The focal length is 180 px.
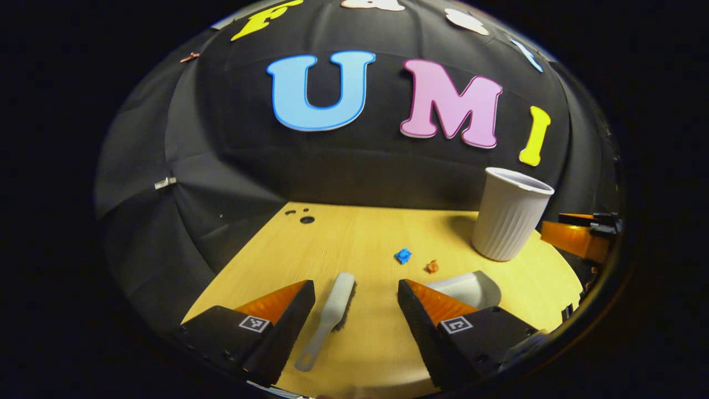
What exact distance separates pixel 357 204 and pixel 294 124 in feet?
1.30

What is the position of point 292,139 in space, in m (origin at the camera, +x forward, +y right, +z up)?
(0.520, -0.200, 0.235)

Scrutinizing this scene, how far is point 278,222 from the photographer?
586 millimetres

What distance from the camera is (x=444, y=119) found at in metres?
0.44

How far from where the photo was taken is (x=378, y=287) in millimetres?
344

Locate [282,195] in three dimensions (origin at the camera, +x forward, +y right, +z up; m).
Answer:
(0.664, -0.287, 0.031)

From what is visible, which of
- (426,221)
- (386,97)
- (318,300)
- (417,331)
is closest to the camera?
(417,331)

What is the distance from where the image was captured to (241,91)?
0.40m

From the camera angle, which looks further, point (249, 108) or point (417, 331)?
point (249, 108)

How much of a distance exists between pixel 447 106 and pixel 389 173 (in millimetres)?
326

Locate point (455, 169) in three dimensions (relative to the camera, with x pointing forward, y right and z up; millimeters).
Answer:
(549, 361, 133)

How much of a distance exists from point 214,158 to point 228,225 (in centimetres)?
31.2

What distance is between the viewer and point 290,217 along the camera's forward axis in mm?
620

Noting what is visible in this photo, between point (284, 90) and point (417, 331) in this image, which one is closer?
point (417, 331)

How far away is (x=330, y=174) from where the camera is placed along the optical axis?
60.3 cm

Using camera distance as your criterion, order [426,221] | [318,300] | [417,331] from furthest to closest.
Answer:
[426,221]
[318,300]
[417,331]

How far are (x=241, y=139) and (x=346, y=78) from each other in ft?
1.41

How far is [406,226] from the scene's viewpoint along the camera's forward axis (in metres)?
0.57

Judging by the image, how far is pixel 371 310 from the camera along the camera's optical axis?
0.28 meters

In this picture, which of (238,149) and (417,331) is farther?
(238,149)

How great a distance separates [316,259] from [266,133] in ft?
1.58

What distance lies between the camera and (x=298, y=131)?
502 mm

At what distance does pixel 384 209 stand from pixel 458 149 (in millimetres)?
382
